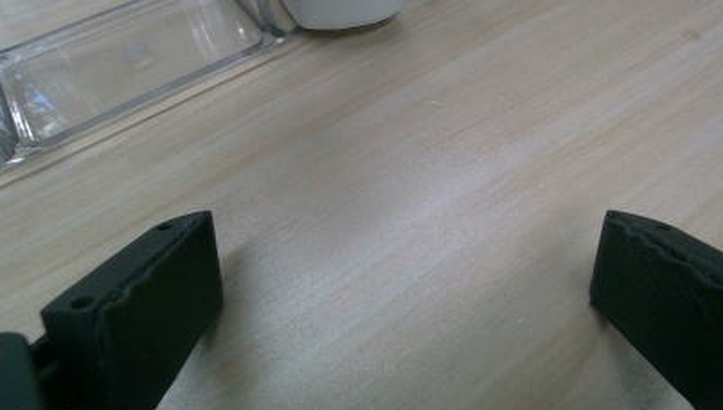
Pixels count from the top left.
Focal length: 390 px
Question: Find the distance between the spot at pixel 297,69 and the spot at pixel 301,301. Report lengths in cm. Leave out the unit.
Answer: 7.8

Question: Find the distance between the spot at pixel 486,56 and the spot at pixel 531,186. Report lengths in cm. Leave out the unit.
Answer: 5.1

Question: Find the distance between the spot at pixel 443,229 and the spot at pixel 463,124. Report lengths in cm. Leave out the unit.
Answer: 3.6

Question: From where this photo was taken, how far away is the spot at pixel 301,301? Report lengths in cm. Leave out the unit.
Answer: 9.7

Question: Depth estimate for the spot at pixel 443,229, please. Report lengths in cm. Leave out the unit.
Answer: 10.5

Question: Which has more distance from the camera: the spot at pixel 56,236 or the spot at pixel 486,56?
Answer: spot at pixel 486,56

Question: How far from the camera would you say the spot at pixel 531,186 is? Report lengths in cm. Leave out the unit.
Answer: 11.0

